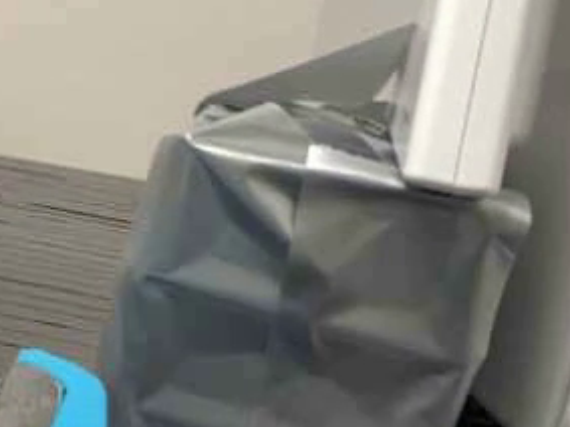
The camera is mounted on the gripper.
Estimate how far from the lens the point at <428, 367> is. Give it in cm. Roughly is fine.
That's 21 cm.
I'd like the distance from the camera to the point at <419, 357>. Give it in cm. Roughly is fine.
Close to 21 cm.
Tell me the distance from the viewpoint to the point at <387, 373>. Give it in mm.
It's about 211 mm away.
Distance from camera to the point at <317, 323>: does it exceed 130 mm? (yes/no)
yes
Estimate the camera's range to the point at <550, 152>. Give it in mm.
The camera is 255 mm from the point at <550, 152>.
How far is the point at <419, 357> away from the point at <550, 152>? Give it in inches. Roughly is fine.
Roughly 3 in.
